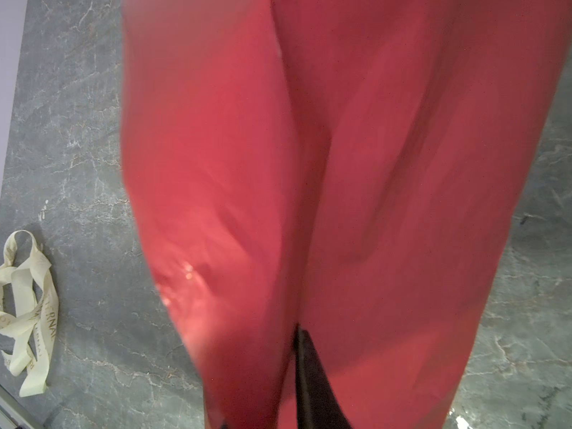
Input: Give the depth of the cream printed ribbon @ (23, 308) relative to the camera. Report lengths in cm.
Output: 36.5
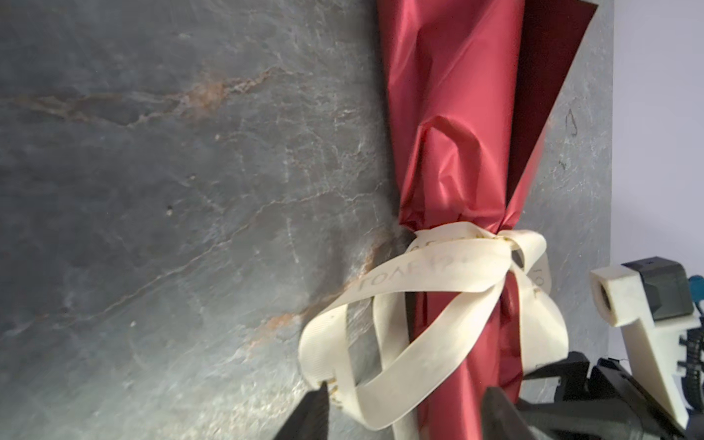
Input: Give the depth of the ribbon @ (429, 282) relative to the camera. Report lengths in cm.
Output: 16.1
